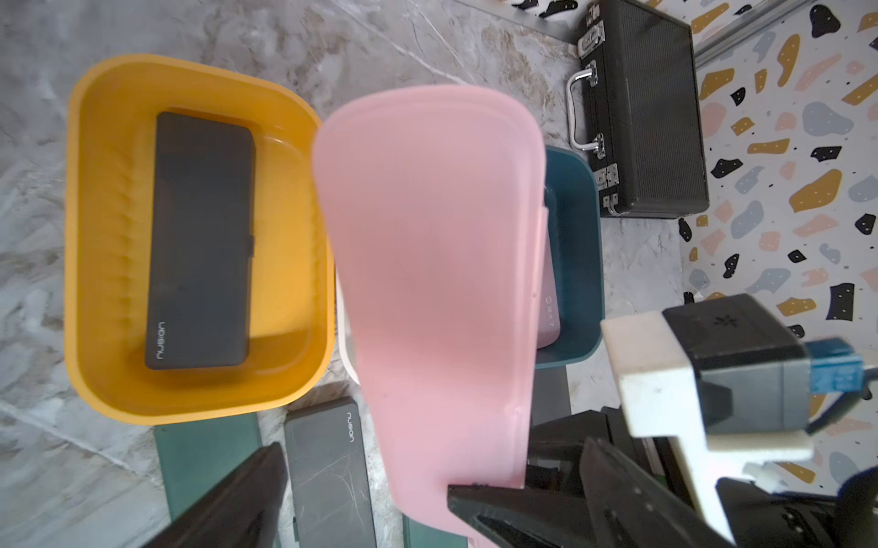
With sorted(objs, key=lambda o: -o.x), would the black case seen at (202, 195) appear after or before a detection at the image's centre column?
After.
Which way does the black case seen at (202, 195) travel if it's shoved outward, away from the photo's middle, left or right?
Left.
